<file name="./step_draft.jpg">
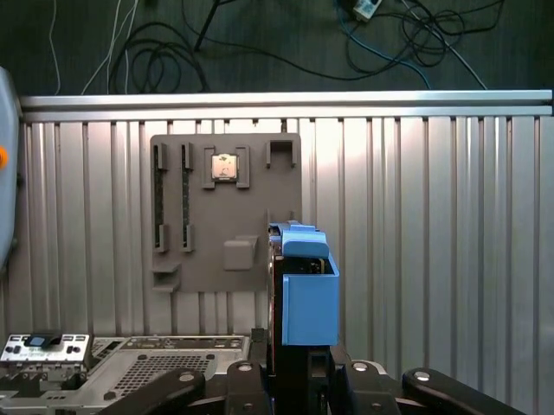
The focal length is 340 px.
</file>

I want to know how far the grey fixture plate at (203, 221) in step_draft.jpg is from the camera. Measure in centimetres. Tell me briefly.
Roughly 47 cm.
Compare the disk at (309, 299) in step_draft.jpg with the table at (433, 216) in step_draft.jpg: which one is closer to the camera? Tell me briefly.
Should be the disk.
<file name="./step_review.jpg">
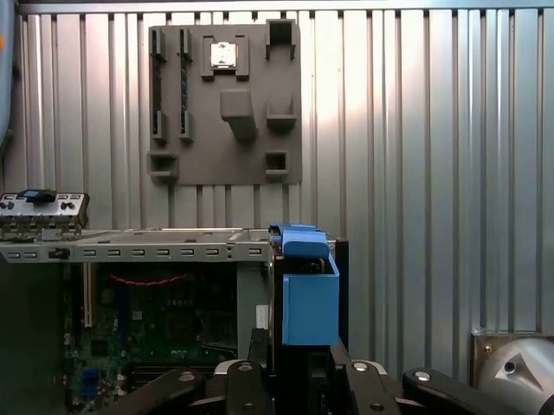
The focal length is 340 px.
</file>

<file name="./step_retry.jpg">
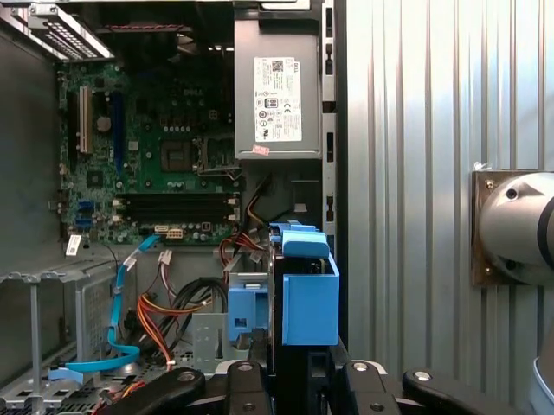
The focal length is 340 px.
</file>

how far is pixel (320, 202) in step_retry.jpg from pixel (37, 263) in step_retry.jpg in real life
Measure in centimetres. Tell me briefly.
About 35 cm, straight-line.
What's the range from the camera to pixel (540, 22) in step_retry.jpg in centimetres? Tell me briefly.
That's 47 cm.
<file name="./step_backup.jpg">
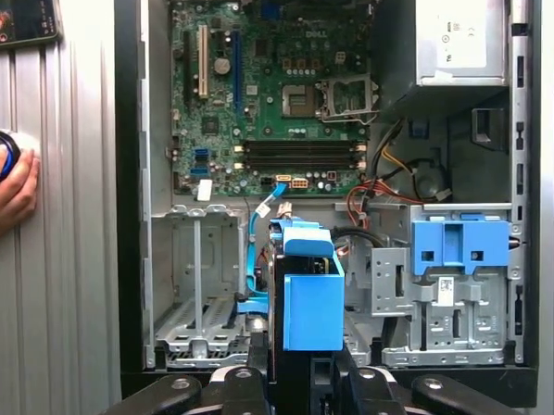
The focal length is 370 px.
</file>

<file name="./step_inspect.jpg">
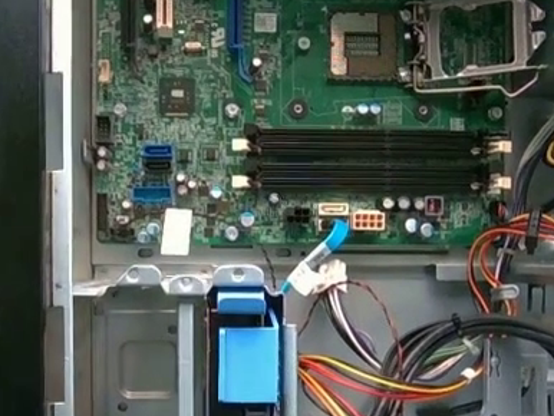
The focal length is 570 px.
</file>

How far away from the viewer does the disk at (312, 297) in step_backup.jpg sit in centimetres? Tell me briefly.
It's 12 cm away.
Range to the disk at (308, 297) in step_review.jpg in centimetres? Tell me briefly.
Maybe 12 cm.
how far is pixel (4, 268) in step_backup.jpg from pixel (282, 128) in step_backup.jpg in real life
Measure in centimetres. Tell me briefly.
It's about 41 cm.
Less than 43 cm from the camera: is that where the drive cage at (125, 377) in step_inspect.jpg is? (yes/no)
yes
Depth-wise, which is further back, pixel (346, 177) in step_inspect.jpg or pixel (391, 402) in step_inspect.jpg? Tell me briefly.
Pixel (346, 177) in step_inspect.jpg.
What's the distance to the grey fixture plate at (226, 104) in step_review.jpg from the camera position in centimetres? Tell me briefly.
Depth: 33 cm.
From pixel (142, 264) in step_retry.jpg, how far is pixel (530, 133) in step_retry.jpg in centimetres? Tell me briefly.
About 57 cm, straight-line.
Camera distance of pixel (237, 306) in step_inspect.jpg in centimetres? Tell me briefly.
The depth is 19 cm.
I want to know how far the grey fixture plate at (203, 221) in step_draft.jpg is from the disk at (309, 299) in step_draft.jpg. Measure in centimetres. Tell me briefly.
About 37 cm apart.
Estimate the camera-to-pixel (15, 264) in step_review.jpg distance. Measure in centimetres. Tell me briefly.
It's about 38 cm away.
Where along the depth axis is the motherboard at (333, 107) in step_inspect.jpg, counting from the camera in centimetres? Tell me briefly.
Roughly 35 cm.
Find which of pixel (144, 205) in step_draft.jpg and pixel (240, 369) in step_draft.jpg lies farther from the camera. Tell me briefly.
Pixel (144, 205) in step_draft.jpg is deeper.
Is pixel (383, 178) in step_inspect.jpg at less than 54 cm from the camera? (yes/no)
yes
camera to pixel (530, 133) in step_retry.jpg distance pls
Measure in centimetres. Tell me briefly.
Close to 47 cm.
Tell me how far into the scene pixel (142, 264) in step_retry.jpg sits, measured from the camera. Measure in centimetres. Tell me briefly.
I'd say 47 cm.
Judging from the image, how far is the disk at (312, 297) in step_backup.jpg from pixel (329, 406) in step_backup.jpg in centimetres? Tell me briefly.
I get 4 cm.
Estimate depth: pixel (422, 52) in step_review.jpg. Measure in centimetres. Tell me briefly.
I'd estimate 48 cm.
